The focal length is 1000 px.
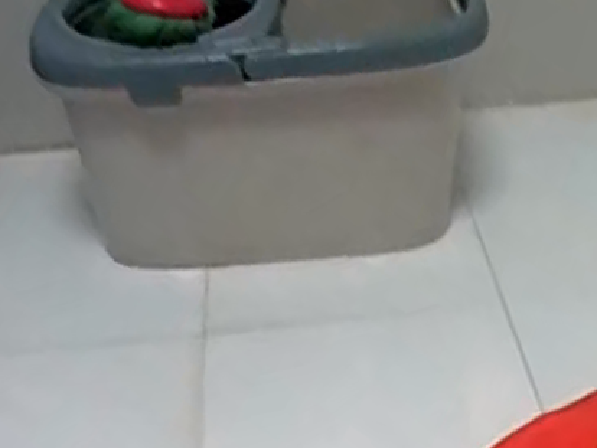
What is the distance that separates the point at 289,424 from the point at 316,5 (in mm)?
493

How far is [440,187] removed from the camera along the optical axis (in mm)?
1065

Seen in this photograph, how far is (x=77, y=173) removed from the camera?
3.528ft

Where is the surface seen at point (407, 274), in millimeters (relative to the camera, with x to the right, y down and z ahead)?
(114, 53, 1041)

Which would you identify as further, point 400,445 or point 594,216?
point 594,216

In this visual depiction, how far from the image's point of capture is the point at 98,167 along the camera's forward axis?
1.010 m

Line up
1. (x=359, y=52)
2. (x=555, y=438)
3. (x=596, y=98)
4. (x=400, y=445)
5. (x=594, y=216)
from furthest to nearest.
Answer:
1. (x=596, y=98)
2. (x=594, y=216)
3. (x=359, y=52)
4. (x=400, y=445)
5. (x=555, y=438)

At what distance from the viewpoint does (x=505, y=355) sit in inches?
37.20

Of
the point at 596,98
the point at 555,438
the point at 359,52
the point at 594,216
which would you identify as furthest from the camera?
the point at 596,98

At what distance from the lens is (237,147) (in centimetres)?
96.4

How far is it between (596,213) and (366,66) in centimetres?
30.2

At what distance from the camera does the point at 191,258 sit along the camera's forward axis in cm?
103.7

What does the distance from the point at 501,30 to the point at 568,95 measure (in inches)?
4.97

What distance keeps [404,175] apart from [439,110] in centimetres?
7.6

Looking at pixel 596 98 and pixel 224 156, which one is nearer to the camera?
pixel 224 156

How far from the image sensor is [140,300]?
3.313 feet

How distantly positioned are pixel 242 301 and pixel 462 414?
0.826 ft

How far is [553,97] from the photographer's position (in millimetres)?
1250

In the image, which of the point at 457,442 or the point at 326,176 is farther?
the point at 326,176

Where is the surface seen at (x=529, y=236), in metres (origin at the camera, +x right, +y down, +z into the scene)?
(0.246, 0.014, 1.055)

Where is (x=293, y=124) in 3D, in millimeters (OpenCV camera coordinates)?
(-5, -97, 969)

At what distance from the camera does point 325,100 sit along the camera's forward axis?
966 millimetres

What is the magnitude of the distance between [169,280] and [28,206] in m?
0.177
